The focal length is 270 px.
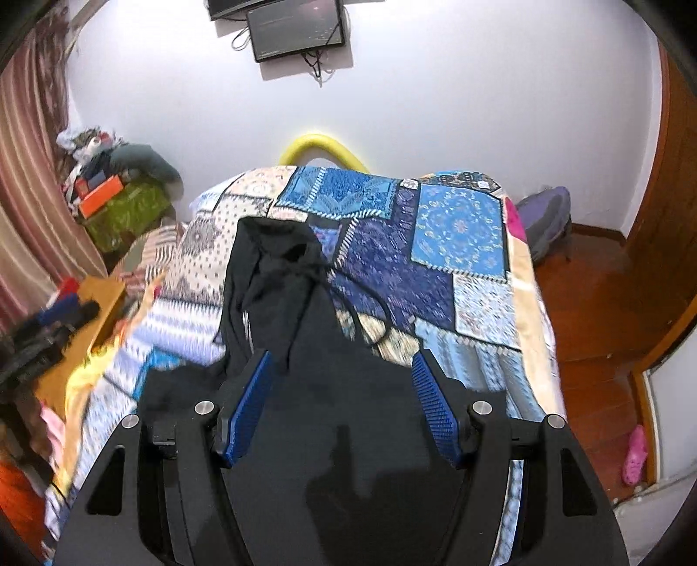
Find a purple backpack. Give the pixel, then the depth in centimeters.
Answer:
(545, 218), 94.6 centimeters

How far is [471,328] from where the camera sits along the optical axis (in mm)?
381

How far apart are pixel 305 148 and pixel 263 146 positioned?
23.0 cm

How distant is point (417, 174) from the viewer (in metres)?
1.232

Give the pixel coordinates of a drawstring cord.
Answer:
(370,314)

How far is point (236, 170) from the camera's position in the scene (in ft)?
4.318

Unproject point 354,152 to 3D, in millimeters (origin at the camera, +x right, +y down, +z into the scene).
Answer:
(80, -663, 1192)

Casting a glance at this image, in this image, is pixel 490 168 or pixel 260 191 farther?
pixel 490 168

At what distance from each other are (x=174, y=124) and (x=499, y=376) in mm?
1725

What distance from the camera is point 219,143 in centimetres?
119.1

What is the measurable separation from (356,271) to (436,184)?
31.0cm

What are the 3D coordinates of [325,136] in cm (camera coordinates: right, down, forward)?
(-6.1, -72.2, 113.5)

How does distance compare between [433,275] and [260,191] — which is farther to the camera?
[260,191]

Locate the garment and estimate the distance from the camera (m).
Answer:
(279, 279), 0.338 m

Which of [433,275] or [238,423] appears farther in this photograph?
[433,275]

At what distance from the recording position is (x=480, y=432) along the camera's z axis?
0.063m

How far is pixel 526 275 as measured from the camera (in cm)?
46.7

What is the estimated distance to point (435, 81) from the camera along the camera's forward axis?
2.828 ft

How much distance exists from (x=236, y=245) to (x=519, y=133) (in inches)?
53.65

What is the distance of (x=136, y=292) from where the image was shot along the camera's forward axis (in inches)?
28.83
